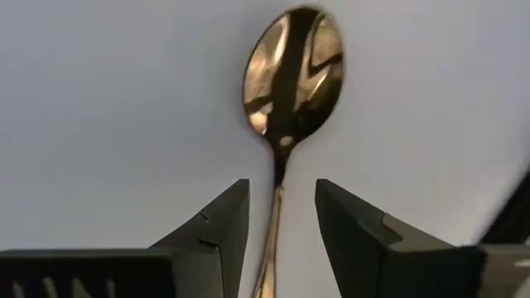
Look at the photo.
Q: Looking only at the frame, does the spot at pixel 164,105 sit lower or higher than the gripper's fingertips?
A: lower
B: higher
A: B
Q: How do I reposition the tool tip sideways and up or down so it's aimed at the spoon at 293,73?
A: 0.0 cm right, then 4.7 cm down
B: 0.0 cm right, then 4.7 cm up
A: B
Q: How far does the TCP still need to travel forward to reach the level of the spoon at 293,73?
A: 1.3 cm
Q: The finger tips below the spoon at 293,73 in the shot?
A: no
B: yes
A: B
